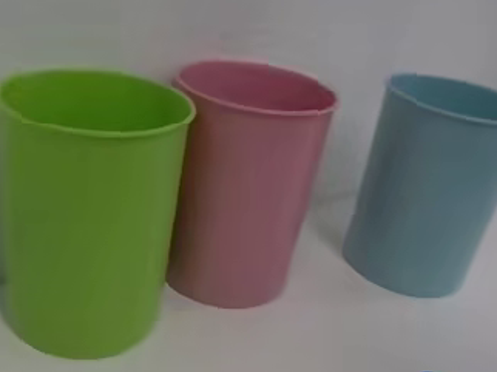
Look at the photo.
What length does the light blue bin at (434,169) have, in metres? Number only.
0.265
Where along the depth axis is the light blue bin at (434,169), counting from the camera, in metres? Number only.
0.638
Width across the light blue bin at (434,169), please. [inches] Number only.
5.7
